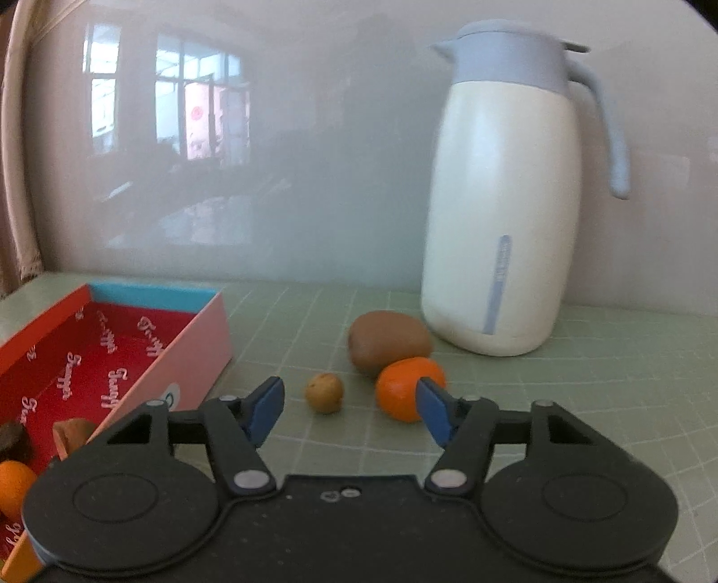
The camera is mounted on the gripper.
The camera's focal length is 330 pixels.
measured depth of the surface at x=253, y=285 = 37.4 cm
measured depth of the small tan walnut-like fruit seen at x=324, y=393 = 19.3 cm
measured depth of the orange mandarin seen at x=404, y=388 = 18.2 cm
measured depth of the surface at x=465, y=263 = 23.0 cm
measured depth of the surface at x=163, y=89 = 31.4 cm
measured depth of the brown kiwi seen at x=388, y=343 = 21.7 cm
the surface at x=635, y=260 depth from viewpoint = 29.8 cm
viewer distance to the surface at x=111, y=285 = 24.9 cm
